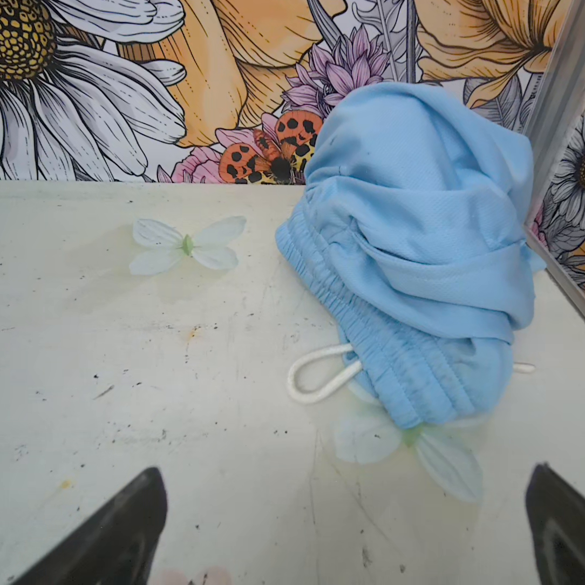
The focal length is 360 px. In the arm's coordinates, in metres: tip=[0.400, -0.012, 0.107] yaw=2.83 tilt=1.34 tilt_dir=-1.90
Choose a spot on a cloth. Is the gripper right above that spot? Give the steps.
Cloth: pixel (410, 251)
Spot straight below the gripper: below the picture
Offset right in the picture ≈ 0.039 m
Offset up in the picture ≈ 0.123 m
Picture right, in the arm's axes = (cos(yaw), sin(yaw)) = (cos(2.83), sin(2.83)) = (-0.952, 0.307)
Picture up, in the arm's axes = (-sin(yaw), cos(yaw)) = (-0.307, -0.952)
Move = offset right * picture right + offset up * picture up = 0.039 * (-0.952, 0.307) + 0.123 * (-0.307, -0.952) = (-0.075, -0.105) m
New position = tip + move = (0.400, -0.012) + (-0.075, -0.105) = (0.325, -0.117) m
Distance to move = sqrt((-0.075)^2 + (-0.105)^2) = 0.129 m
Lined up (within 0.02 m)? 0.129 >= 0.02, so no
